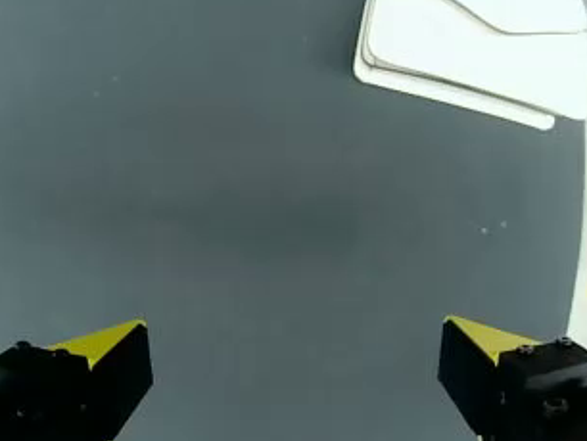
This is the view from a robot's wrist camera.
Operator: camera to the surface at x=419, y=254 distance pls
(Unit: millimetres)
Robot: about 333 millimetres
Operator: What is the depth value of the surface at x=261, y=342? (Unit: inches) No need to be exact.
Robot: about 13 inches
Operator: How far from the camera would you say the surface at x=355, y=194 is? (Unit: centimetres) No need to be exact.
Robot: about 33 centimetres
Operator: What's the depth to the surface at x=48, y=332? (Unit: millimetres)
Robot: about 341 millimetres
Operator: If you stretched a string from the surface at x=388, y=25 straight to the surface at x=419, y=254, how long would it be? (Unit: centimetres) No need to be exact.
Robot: about 19 centimetres
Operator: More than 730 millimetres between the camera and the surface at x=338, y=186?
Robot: no
